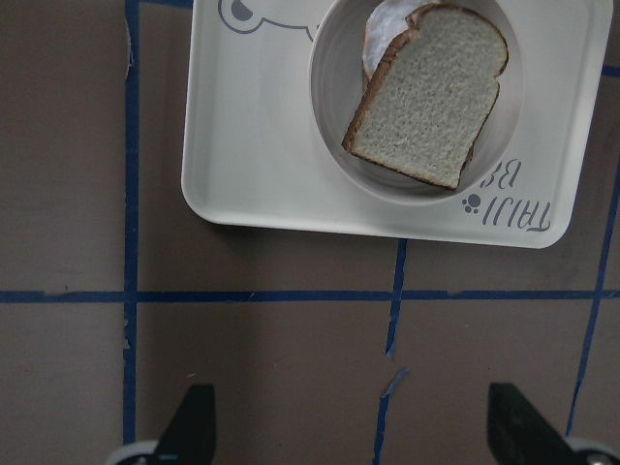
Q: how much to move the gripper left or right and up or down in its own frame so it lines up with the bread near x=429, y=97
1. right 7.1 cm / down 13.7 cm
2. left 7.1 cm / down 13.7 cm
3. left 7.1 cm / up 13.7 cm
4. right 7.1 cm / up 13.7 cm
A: 4
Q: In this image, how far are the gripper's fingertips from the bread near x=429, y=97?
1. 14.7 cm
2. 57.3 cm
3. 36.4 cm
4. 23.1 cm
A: 4
